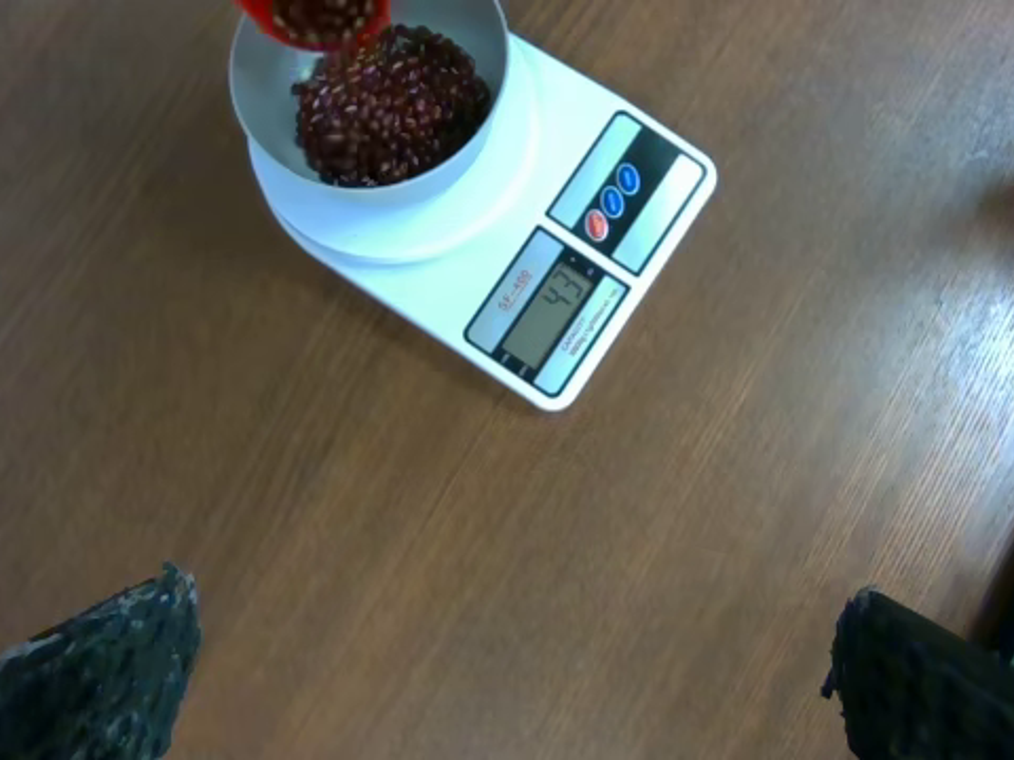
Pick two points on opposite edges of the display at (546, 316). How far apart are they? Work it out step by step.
Physical span: about 5.1 cm
Edge pixels: (519, 357), (577, 272)
Apparent span = sqrt((577 - 519)^2 + (357 - 272)^2) = 103 px
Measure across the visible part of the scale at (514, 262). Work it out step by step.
Physical span: about 15.3 cm
Edge pixels: (388, 307), (554, 60)
Apparent span = sqrt((554 - 388)^2 + (307 - 60)^2) = 298 px
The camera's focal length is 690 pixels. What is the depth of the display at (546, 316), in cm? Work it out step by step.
Depth = focal length * physical span / apparent span = 690 * 5.1 / 103 = 34.2 cm
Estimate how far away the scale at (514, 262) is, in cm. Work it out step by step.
Depth = focal length * physical span / apparent span = 690 * 15.3 / 298 = 35.4 cm
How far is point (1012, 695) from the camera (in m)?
0.066
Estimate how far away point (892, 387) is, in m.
0.342
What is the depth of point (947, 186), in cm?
35.6
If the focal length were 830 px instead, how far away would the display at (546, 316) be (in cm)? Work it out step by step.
Depth = focal length * physical span / apparent span = 830 * 5.1 / 103 = 41.1 cm
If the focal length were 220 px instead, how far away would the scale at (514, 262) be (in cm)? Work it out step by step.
Depth = focal length * physical span / apparent span = 220 * 15.3 / 298 = 11.3 cm
